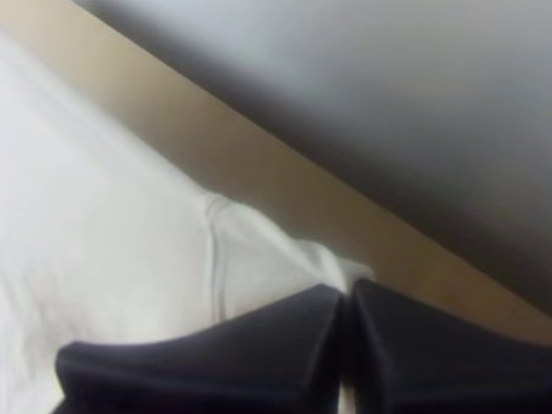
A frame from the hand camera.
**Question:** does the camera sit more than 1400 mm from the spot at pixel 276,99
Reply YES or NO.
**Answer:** NO

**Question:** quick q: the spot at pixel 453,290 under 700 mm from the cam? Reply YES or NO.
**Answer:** YES

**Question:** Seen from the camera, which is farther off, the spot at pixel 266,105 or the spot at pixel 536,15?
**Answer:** the spot at pixel 266,105

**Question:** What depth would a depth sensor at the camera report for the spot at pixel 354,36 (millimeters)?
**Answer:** about 420 mm

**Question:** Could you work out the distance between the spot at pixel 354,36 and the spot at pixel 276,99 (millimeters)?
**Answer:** about 173 mm

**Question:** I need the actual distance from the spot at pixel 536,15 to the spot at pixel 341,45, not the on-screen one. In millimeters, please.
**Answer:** about 221 mm

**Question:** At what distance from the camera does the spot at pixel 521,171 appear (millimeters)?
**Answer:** about 385 mm

